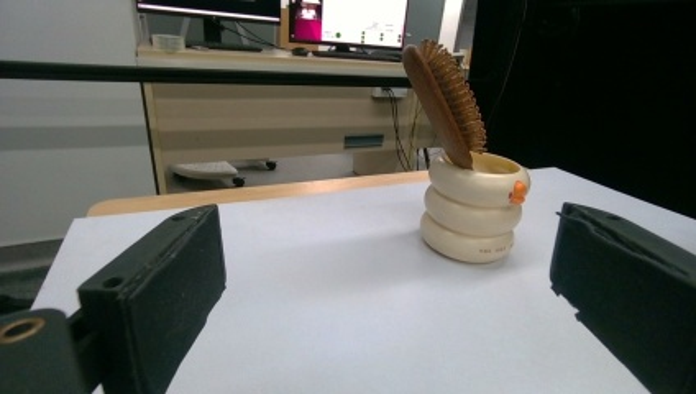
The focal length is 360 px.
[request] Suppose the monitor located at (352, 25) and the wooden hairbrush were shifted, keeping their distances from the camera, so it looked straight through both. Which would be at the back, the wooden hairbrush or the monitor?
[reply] The monitor.
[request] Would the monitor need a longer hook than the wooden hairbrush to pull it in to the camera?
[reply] Yes.
